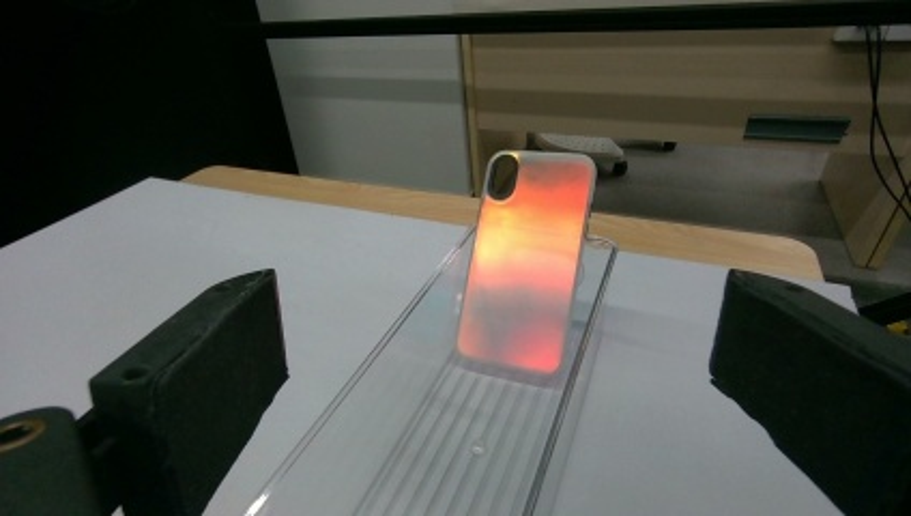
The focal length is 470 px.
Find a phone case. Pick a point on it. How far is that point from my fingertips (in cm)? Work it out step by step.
Where the fingertips would meet: at (491, 284), depth: about 11.2 cm
Phone case: at (516, 302), depth: about 30.4 cm
Forward = object depth - fingertip depth = 30.4 - 11.2 = 19.2 cm
Right of the fingertips: about 3.2 cm
Down from the fingertips: about 2.3 cm
Total distance = sqrt(forward^2 + right^2 + down^2) = sqrt(19.2^2 + 3.2^2 + 2.3^2) = 19.6 cm
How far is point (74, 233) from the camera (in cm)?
53.8
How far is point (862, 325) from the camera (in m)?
0.064
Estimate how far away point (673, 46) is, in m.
1.189
